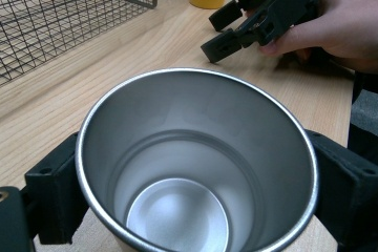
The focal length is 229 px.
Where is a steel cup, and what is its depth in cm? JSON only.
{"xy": [195, 162], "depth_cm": 12.9}
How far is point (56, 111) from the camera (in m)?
0.195
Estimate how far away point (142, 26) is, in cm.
31.5
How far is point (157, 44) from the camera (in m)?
0.285
